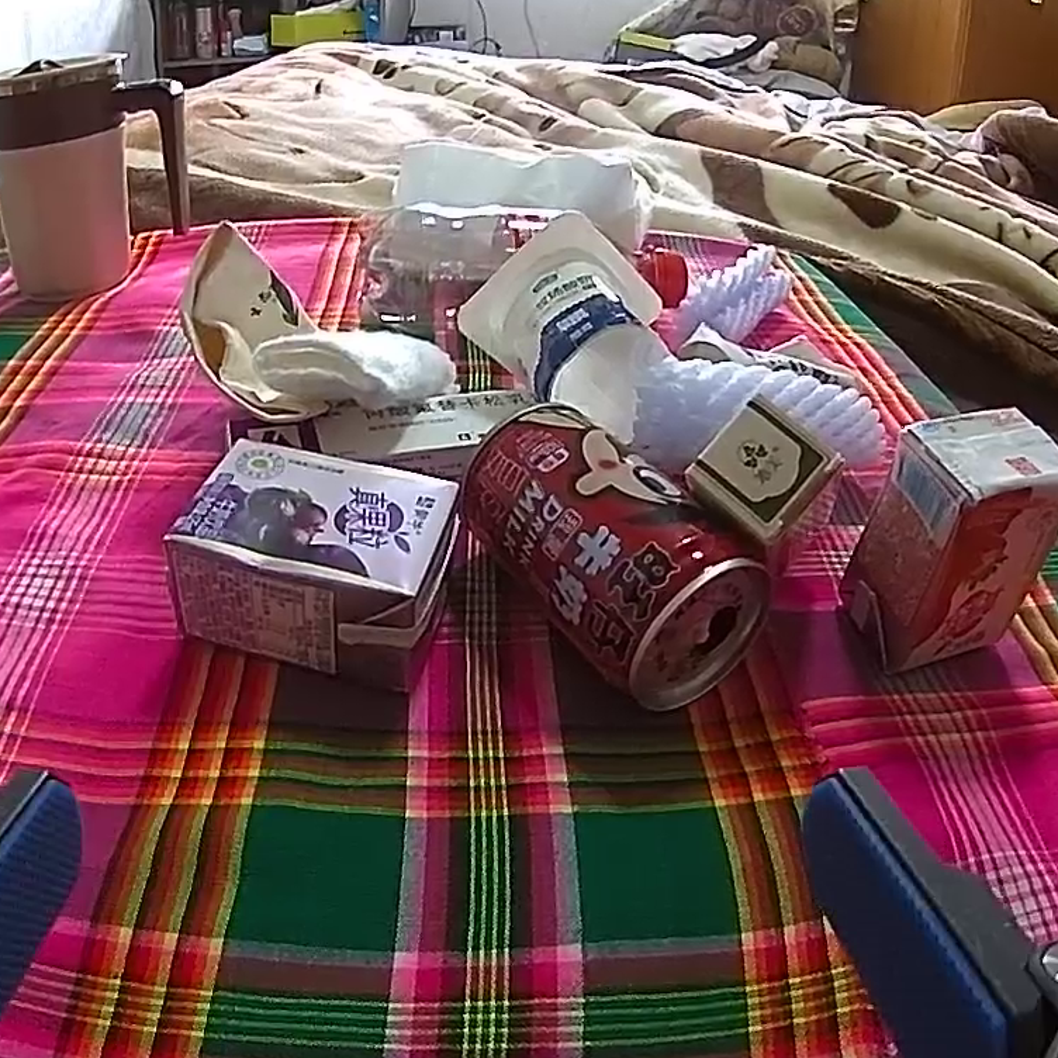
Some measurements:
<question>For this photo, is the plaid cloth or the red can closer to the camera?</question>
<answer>the plaid cloth</answer>
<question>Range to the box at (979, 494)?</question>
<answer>roughly 18.9 cm</answer>
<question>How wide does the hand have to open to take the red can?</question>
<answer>roughly 4.8 cm</answer>
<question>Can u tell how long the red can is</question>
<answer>roughly 9.4 cm</answer>
